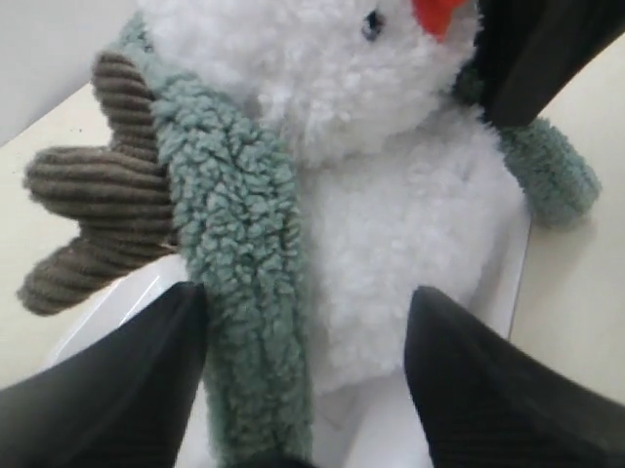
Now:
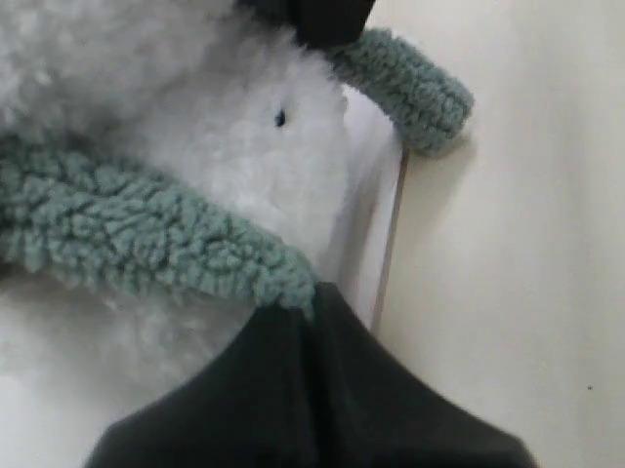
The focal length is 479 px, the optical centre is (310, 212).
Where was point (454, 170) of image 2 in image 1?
[576, 245]
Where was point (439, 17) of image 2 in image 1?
[562, 110]
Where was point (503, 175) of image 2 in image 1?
[622, 257]
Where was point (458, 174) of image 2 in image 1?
[579, 249]
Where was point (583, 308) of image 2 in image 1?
out of view
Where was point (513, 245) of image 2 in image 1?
out of view
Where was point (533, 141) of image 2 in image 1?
out of view
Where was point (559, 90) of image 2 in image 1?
out of view
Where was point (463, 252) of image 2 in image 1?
[584, 317]
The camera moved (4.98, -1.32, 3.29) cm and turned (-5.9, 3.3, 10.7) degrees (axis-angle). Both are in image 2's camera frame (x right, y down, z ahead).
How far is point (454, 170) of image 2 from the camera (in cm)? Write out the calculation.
Same point in image 1: (576, 245)
Lens distortion: small
Corrected for the turn = (576, 245) rotated by (5.9, -3.3, -10.7) degrees = (539, 150)
Parallax in x = 539 - 454 = 85 px
Pixels from centre = 539 - 310 = 229 px
Depth = (focal length × move right - pixels from centre × move ahead) / parallax = (479 × 4.98 - 229 × 3.29) / 85 = (2385.42 - 753.41) / 85 = 1632.01 / 85 = 19.2 cm
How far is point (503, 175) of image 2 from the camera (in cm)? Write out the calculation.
Same point in image 1: (622, 257)
Lens distortion: small
Corrected for the turn = (622, 257) rotated by (5.9, -3.3, -10.7) degrees = (583, 153)
Parallax in x = 583 - 503 = 80 px
Pixels from centre = 583 - 310 = 273 px
Depth = (focal length × move right - pixels from centre × move ahead) / parallax = (479 × 4.98 - 273 × 3.29) / 80 = (2385.42 - 898.17) / 80 = 1487.25 / 80 = 18.6 cm
